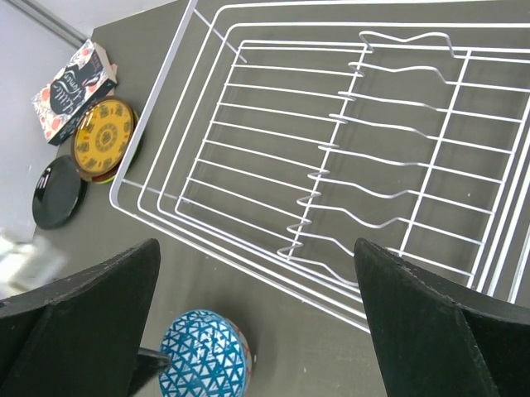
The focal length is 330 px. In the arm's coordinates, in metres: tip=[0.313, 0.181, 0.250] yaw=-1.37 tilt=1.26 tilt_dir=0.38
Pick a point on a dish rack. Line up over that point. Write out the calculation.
Dish rack: pixel (323, 132)
Where the gripper would land: (360, 285)
Error right in the image ≈ -0.028 m
Error up in the image ≈ 0.189 m
Image right, in the arm's axes = (cos(yaw), sin(yaw)) = (cos(-1.37), sin(-1.37)) = (0.199, -0.980)
Image up, in the arm's axes = (-sin(yaw), cos(yaw)) = (0.980, 0.199)
Move = error right * image right + error up * image up = -0.028 * (0.199, -0.980) + 0.189 * (0.980, 0.199) = (0.180, 0.065) m
Target = tip + move = (0.313, 0.181) + (0.180, 0.065) = (0.493, 0.246) m
Distance to move = sqrt(0.180^2 + 0.065^2) = 0.191 m
Already lined up (within 0.02 m)? 0.191 >= 0.02, so no
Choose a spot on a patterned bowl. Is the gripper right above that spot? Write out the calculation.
Patterned bowl: pixel (209, 351)
Where the gripper would land: (360, 285)
Error right in the image ≈ -0.146 m
Error up in the image ≈ -0.065 m
Image right, in the arm's axes = (cos(yaw), sin(yaw)) = (cos(-1.37), sin(-1.37)) = (0.199, -0.980)
Image up, in the arm's axes = (-sin(yaw), cos(yaw)) = (0.980, 0.199)
Move = error right * image right + error up * image up = -0.146 * (0.199, -0.980) + (-0.065) * (0.980, 0.199) = (-0.093, 0.130) m
Target = tip + move = (0.313, 0.181) + (-0.093, 0.130) = (0.220, 0.311) m
Distance to move = sqrt((-0.093)^2 + 0.130^2) = 0.160 m
Lined up (within 0.02 m)? 0.160 >= 0.02, so no
